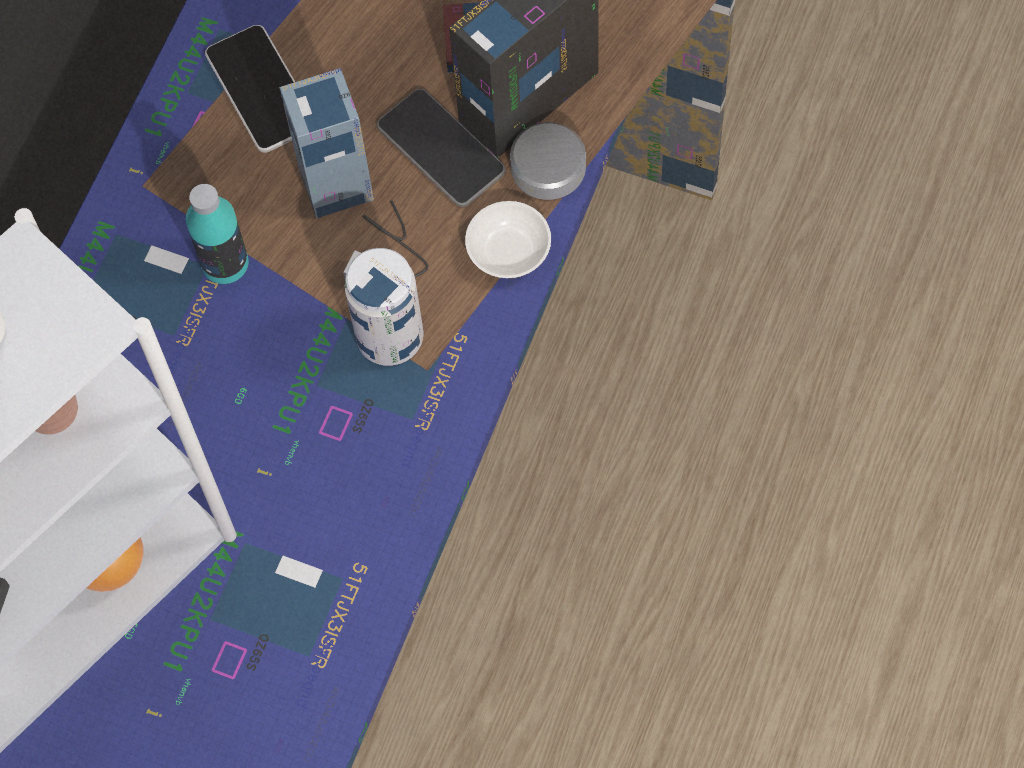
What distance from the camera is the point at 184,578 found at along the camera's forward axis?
256.1 centimetres

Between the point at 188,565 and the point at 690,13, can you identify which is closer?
the point at 188,565

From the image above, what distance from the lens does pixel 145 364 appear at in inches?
104.74

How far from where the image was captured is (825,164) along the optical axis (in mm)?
3777

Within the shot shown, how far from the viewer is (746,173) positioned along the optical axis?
12.387ft

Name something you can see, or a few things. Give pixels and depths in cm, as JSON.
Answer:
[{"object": "can", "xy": [548, 160], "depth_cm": 270.4}, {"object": "box", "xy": [327, 142], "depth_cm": 258.0}]

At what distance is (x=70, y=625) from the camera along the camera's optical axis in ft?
8.30

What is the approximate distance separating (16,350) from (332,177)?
650 millimetres

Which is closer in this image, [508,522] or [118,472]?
[118,472]

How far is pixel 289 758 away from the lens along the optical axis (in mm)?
2481

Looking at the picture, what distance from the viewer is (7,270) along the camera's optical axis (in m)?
2.11

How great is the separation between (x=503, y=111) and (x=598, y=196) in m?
1.11

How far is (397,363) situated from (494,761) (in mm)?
963

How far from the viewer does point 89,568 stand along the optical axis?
7.773 feet

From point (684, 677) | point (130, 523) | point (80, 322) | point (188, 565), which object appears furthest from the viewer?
point (684, 677)

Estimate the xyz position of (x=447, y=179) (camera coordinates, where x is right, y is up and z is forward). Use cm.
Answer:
(-7.3, 23.1, 272.9)

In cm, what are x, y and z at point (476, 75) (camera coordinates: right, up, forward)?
(-3.8, 33.3, 260.9)

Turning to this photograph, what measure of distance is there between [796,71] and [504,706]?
1134 millimetres
